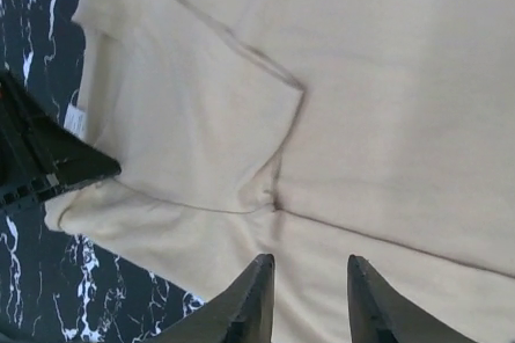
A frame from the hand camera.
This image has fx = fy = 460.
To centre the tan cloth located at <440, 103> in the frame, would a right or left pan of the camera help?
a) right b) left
a
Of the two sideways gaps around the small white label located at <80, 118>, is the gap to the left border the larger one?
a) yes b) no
b
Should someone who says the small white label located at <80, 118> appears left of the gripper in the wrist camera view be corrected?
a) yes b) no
b
